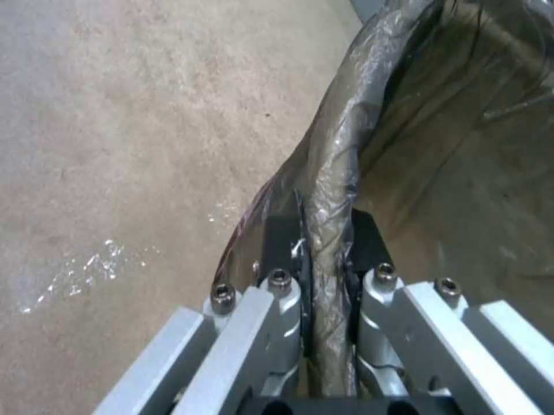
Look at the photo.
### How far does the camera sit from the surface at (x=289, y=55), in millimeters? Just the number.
725

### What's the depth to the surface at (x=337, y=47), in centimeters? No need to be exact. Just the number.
84

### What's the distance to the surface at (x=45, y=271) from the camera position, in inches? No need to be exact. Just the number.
13

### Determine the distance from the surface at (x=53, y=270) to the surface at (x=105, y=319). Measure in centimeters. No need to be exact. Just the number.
8

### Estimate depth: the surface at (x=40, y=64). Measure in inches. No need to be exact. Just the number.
17

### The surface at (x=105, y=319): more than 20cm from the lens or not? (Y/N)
Y

